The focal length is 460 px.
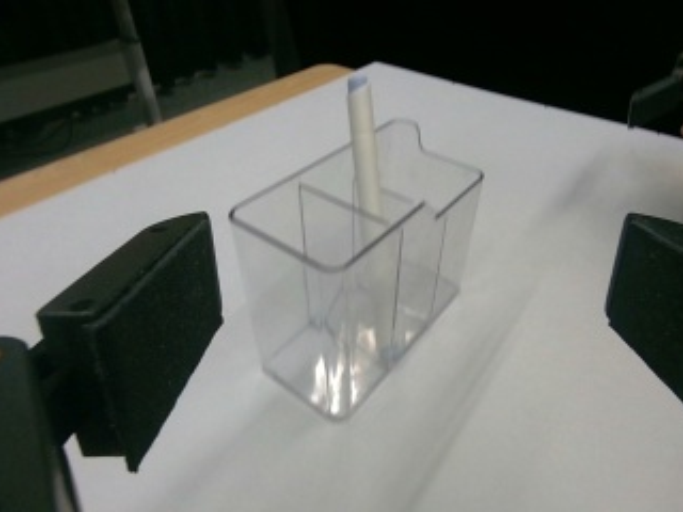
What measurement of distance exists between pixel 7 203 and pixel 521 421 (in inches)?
17.40

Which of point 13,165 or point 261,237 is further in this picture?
point 13,165

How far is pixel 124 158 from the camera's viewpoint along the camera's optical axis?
0.484 meters

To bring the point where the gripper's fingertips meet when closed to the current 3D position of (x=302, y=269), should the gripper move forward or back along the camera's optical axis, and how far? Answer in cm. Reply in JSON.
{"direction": "forward", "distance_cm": 6.7}

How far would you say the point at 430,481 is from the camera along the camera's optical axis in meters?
0.206

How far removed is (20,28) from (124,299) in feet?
6.413

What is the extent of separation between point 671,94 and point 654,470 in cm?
24.8

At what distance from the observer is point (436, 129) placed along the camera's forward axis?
1.630ft

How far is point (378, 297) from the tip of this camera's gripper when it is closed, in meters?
0.090

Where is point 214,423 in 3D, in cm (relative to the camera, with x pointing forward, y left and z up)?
(23.4, 6.2, -8.3)

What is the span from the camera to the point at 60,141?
1.917 metres

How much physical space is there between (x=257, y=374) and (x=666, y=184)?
39.4 centimetres

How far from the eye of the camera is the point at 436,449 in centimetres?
21.7

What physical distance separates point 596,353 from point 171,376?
0.822ft

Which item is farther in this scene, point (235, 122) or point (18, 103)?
point (18, 103)

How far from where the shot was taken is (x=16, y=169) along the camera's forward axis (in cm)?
174.6

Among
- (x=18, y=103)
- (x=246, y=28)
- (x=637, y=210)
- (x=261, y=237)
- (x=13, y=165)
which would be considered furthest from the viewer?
(x=246, y=28)

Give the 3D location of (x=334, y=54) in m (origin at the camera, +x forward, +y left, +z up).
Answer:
(1.221, 0.017, 0.533)

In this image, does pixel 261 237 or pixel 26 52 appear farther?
pixel 26 52

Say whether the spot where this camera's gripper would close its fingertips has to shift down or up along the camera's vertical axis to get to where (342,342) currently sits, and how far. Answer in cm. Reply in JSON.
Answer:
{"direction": "down", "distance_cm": 3.0}

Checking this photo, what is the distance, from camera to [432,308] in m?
0.265

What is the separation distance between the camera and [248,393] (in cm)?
24.6

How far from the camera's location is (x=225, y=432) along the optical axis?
230 mm

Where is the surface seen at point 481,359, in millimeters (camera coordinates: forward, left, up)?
(257, -80, -59)

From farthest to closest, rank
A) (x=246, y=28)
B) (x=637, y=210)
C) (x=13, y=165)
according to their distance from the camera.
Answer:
1. (x=246, y=28)
2. (x=13, y=165)
3. (x=637, y=210)

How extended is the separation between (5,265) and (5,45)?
5.377 ft

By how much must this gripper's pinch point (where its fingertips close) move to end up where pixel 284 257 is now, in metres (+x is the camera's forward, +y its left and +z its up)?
(0.069, 0.041, 0.006)
